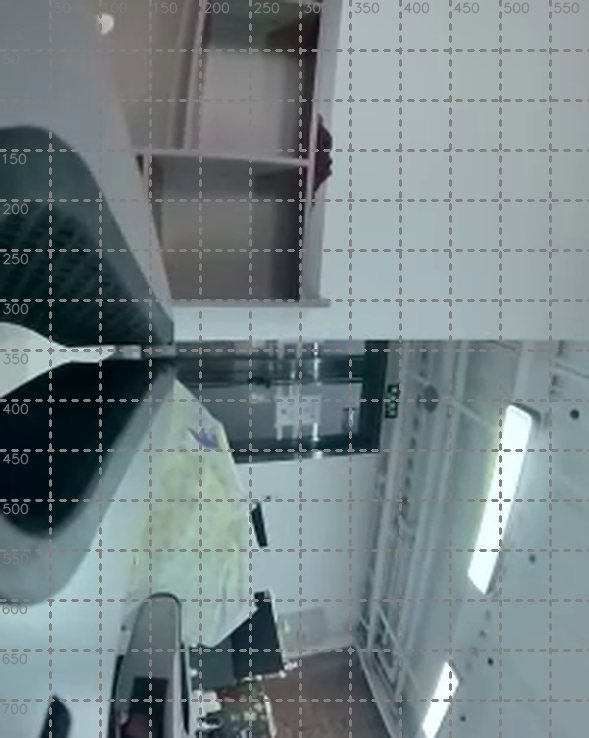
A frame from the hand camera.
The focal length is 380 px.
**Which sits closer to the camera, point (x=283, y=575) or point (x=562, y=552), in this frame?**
point (x=562, y=552)

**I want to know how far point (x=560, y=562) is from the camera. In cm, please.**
203

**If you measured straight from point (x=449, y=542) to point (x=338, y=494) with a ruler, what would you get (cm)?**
183

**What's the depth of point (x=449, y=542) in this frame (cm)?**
349

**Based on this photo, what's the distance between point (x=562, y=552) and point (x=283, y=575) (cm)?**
423

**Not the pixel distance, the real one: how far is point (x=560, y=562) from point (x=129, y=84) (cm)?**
319

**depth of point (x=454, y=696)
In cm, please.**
271

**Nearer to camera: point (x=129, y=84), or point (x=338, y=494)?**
point (x=129, y=84)

